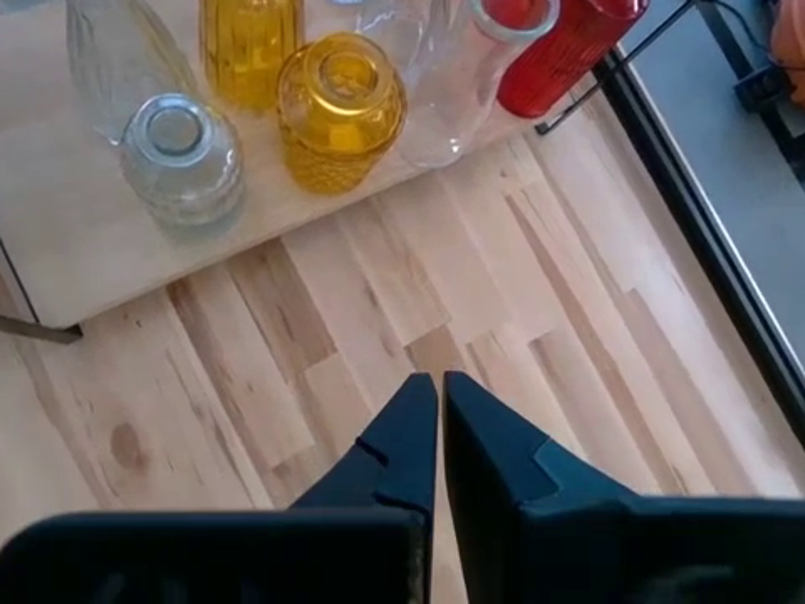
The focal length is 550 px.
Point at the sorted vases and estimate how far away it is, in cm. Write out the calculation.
Location: (339, 89)
Edge pixels: (277, 113), (405, 113)
Size in the image = 405 - 277 = 128 px
Physical size: about 6.9 cm
Depth = focal length * physical size / size in the image = 550 * 6.9 / 128 = 29.6 cm
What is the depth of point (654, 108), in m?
0.48
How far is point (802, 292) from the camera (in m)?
1.59
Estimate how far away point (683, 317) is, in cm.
46.7
